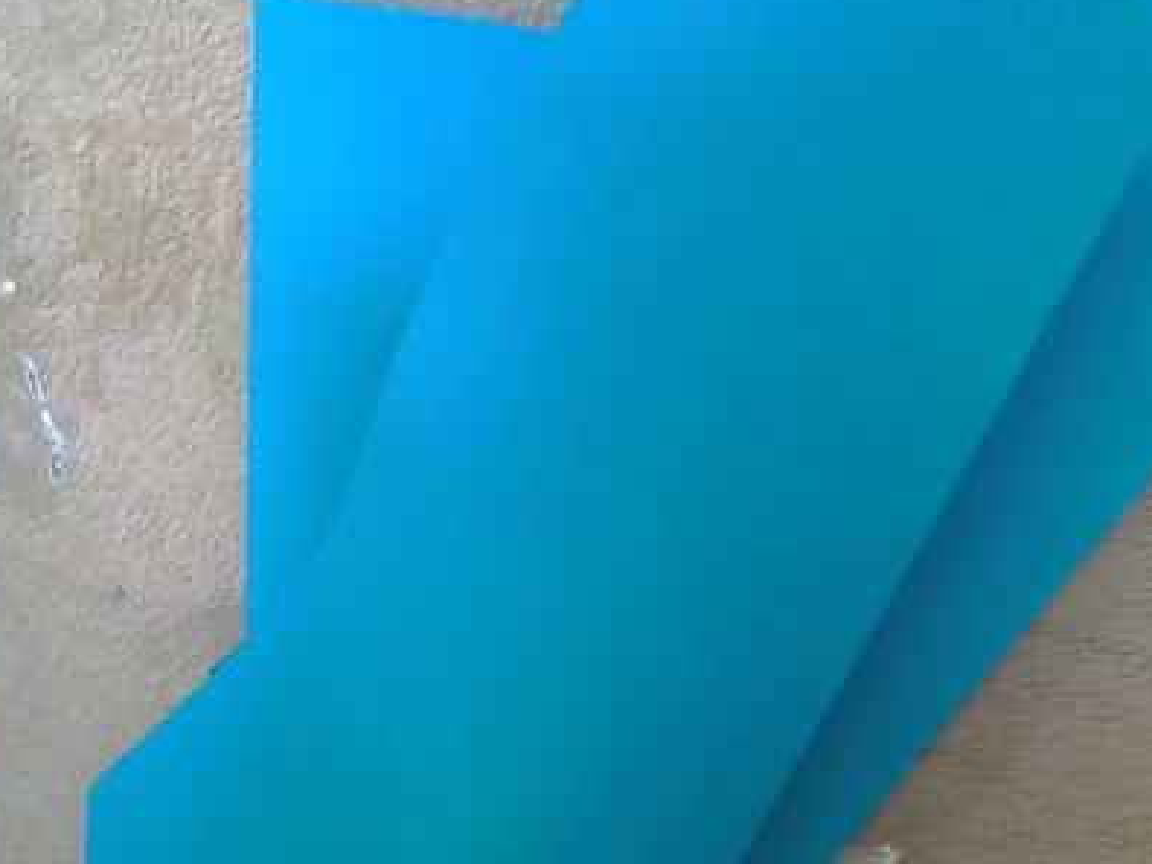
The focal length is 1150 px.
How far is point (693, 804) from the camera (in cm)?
8.1
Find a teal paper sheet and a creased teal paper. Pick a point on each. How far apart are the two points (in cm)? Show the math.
Teal paper sheet: at (551, 690), depth: about 8.2 cm
Creased teal paper: at (376, 100), depth: about 8.1 cm
Gap in the image plane: about 4.4 cm
Depth gap = 8.2 - 8.1 = 0.1 cm
Total distance = sqrt(gap in the image plane^2 + depth gap^2) = sqrt(4.4^2 + 0.1^2) = 4.4 cm
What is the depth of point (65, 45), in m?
0.092
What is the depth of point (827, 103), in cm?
6.4
